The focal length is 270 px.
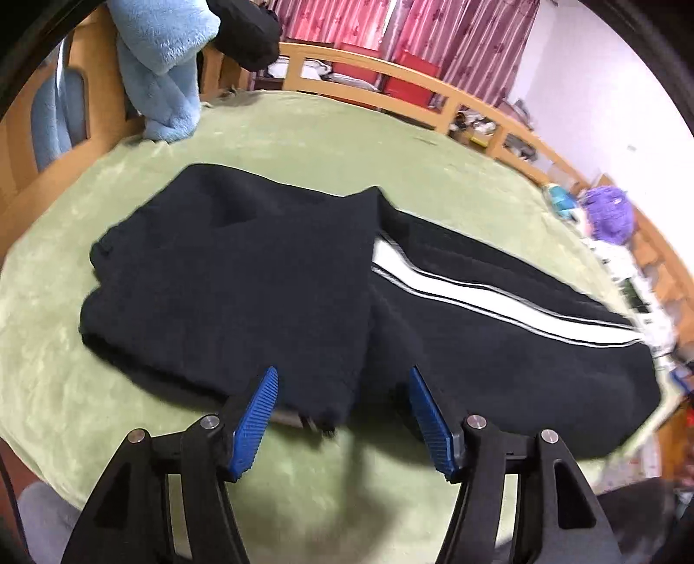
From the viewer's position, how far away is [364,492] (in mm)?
132

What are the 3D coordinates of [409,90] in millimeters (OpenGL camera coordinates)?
(525, 1683, -1580)

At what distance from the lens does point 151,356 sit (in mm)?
128

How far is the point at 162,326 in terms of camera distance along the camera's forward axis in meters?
0.14

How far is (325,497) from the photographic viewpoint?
0.422ft

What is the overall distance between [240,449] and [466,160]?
1.03m

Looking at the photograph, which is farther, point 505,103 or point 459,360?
point 505,103

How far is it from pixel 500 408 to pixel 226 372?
191 mm

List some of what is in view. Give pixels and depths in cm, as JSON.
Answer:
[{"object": "black pants", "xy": [243, 282], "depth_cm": 16.2}, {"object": "bed", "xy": [304, 143], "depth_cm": 48.1}]

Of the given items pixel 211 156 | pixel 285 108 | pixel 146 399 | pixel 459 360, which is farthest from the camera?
pixel 285 108

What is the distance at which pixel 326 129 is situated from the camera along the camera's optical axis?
0.59 m

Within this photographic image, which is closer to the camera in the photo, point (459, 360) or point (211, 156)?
point (459, 360)

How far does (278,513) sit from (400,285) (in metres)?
0.20

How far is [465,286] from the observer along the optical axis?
262 millimetres

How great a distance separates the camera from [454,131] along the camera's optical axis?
1.58 meters

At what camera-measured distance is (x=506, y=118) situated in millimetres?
799

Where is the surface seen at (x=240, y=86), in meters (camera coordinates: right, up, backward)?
(-0.413, 0.865, -0.749)

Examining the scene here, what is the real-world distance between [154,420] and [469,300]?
28.5 cm
